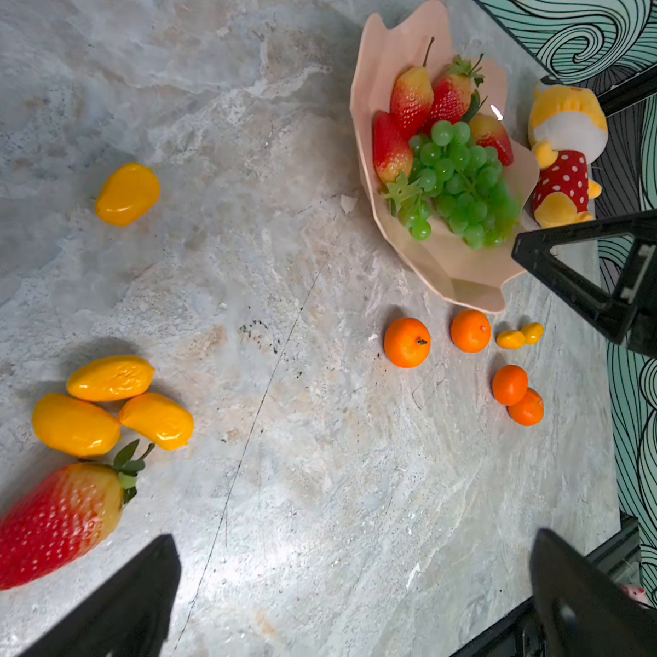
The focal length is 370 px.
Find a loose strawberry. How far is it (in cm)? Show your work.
Position in the image: (49, 523)
Edges: (40, 484), (91, 549)
Span in the image = sqrt((91 - 40)^2 + (549 - 484)^2) = 83 px
True span: about 3.7 cm
Depth = focal length * true span / span in the image = 370 * 3.7 / 83 = 16.5 cm
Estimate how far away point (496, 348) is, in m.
0.444
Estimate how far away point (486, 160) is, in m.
0.344
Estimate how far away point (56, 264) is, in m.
0.199
